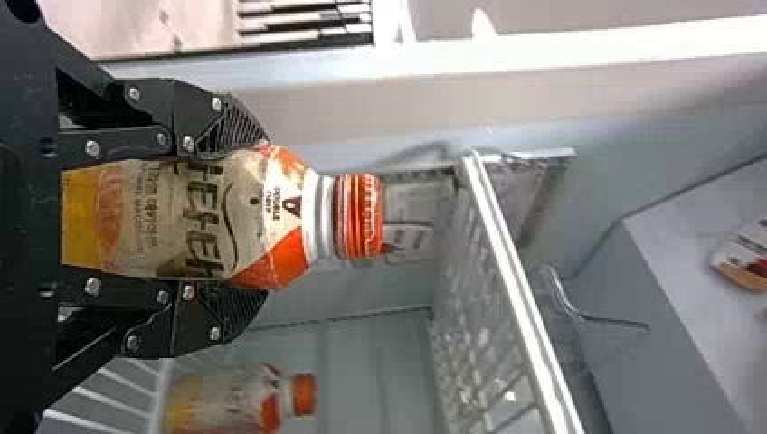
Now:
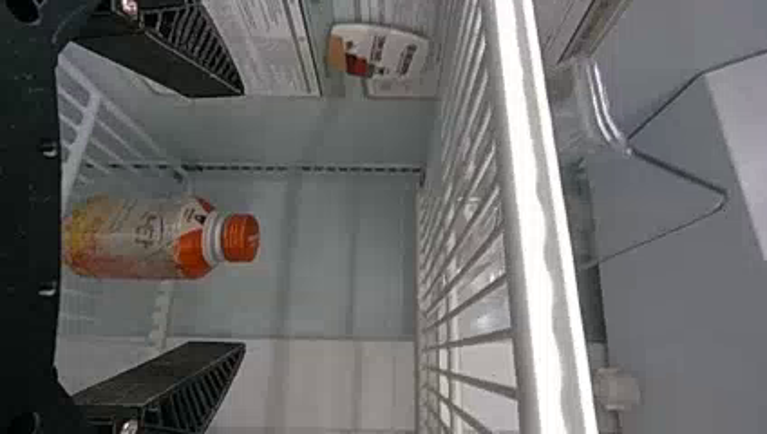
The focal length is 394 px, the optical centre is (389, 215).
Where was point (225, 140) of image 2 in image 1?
[269, 307]
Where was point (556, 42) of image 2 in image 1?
[519, 217]
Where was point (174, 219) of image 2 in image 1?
[254, 388]
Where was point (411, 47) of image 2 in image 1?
[422, 233]
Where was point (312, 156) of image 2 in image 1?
[339, 310]
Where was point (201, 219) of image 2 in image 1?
[275, 384]
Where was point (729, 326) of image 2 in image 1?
[700, 411]
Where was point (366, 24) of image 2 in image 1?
[390, 224]
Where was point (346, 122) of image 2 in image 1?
[370, 282]
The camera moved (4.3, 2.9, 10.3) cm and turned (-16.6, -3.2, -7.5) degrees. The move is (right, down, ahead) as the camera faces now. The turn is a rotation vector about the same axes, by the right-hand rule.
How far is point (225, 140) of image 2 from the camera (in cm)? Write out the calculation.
Match in image 1: (269, 307)
Lens distortion: small
Without the rotation = (269, 307) rotated by (16.6, 3.2, 7.5) degrees = (292, 177)
Parallax in x = 292 − 225 = 67 px
Pixels from centre = 292 − 389 = -97 px
Depth = (focal length × move right − pixels from centre × move ahead) ÷ parallax = (394 × 4.3 − (-97) × 10.3) ÷ 67 = (1694.2 − (-999.1)) ÷ 67 = 2693.3 ÷ 67 = 40.2 cm
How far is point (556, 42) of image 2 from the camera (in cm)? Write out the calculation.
Match in image 1: (519, 217)
Lens distortion: small
Without the rotation = (519, 217) rotated by (16.6, 3.2, 7.5) degrees = (555, 119)
Parallax in y = 119 − 42 = 77 px
Pixels from centre = 119 − 215 = -96 px
Depth = (focal length × move down − pixels from centre × move ahead) ÷ parallax = (394 × 2.9 − (-96) × 10.3) ÷ 77 = (1142.6 − (-988.8)) ÷ 77 = 2131.4 ÷ 77 = 27.7 cm
